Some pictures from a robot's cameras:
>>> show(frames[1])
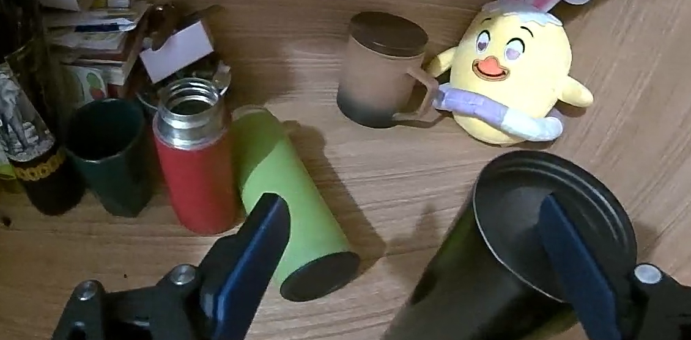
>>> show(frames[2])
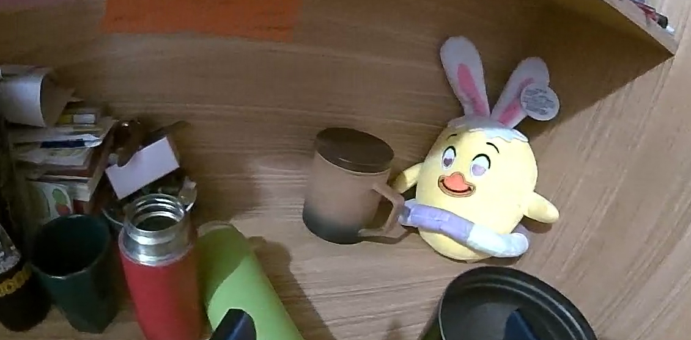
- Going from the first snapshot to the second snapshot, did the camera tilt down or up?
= up
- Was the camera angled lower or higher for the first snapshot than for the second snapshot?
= lower
